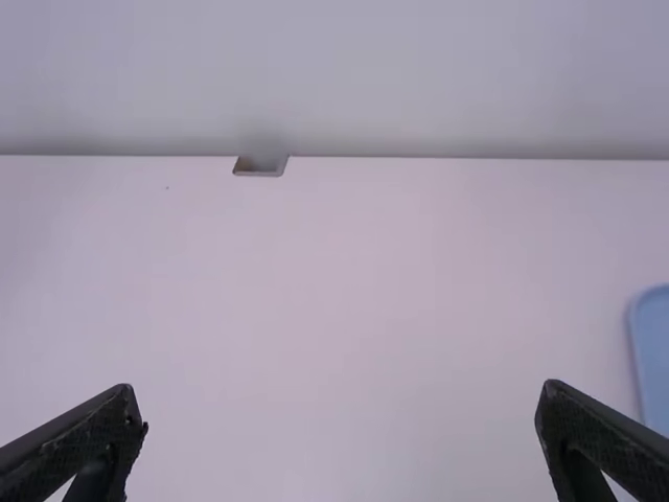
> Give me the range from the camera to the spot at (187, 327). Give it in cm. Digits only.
38.3
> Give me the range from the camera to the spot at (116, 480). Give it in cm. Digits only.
8.6
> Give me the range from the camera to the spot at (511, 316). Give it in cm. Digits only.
33.4
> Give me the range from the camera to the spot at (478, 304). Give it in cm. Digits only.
34.5
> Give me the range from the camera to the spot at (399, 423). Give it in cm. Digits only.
30.6
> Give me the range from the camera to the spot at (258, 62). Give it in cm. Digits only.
41.6
